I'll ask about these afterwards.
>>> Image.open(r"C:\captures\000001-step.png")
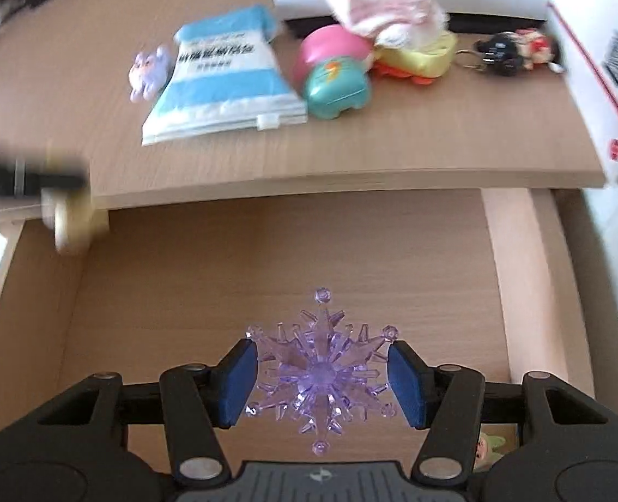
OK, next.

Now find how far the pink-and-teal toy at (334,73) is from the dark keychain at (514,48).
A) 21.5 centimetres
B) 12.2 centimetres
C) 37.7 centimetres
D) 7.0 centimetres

B)

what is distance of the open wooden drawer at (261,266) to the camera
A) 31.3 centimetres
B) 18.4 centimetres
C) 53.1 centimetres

A)

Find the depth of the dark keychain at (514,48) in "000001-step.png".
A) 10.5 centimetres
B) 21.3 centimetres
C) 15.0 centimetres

B)

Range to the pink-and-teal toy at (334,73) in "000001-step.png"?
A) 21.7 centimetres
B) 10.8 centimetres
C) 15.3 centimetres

A)

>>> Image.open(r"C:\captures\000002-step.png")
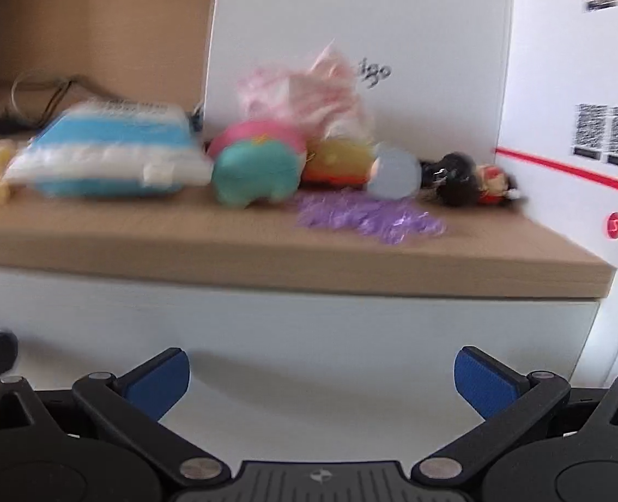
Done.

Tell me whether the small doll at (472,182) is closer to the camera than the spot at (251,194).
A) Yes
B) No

B)

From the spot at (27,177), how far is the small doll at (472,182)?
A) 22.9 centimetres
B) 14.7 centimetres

A)

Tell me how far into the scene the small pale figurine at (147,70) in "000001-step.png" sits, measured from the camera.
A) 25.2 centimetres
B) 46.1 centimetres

A)

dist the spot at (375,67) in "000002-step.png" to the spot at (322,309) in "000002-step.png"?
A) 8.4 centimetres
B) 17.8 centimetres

B)

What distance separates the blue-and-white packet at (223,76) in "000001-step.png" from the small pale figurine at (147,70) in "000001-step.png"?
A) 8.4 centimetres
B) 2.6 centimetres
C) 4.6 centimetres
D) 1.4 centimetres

A)

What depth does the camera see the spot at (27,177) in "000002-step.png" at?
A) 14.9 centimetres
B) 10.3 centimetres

A)

